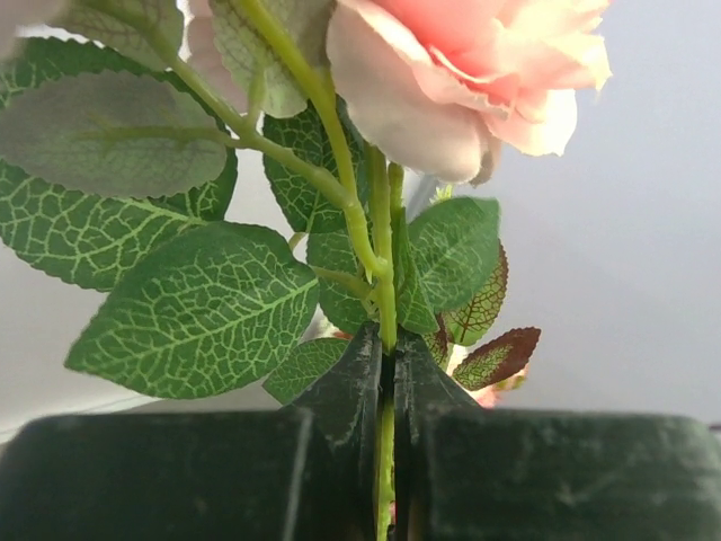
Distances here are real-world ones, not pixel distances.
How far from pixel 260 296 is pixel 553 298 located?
80.6 cm

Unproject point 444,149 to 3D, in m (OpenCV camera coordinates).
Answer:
(0.016, -0.022, 0.089)

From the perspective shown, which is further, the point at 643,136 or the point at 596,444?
the point at 643,136

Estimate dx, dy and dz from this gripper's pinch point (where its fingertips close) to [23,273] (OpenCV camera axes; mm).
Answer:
(-394, -15, 432)

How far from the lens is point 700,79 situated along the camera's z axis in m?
0.673

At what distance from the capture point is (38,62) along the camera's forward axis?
0.299ft

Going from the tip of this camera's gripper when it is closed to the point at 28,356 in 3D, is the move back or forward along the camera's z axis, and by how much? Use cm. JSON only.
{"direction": "forward", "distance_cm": 50.0}

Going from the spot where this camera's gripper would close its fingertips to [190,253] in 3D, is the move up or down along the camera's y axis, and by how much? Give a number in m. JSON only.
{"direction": "up", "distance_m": 0.023}

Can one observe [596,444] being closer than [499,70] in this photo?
Yes

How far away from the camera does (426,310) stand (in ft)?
0.420

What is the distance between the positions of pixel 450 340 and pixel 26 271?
60.1 centimetres

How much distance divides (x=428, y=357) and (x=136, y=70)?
8.2 cm

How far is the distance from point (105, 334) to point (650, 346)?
0.816 meters

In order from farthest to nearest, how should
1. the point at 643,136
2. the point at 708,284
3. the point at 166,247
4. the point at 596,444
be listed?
the point at 643,136 > the point at 708,284 > the point at 166,247 > the point at 596,444

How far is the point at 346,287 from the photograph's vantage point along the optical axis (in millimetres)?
130

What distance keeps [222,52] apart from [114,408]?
32.48 inches

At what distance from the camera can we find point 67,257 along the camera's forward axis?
105mm

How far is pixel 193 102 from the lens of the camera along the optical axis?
9.9 cm

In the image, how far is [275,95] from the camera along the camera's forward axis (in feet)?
0.317

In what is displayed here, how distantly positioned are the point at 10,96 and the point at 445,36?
79 mm

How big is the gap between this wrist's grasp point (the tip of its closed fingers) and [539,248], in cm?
76.8

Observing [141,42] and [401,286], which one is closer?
[141,42]

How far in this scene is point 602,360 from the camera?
2.567ft

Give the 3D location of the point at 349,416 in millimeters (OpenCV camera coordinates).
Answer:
(-2, 23, 77)

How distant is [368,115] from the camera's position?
8.8cm

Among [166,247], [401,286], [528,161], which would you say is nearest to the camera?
[166,247]

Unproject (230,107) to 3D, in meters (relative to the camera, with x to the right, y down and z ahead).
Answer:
(-0.025, -0.032, 0.098)
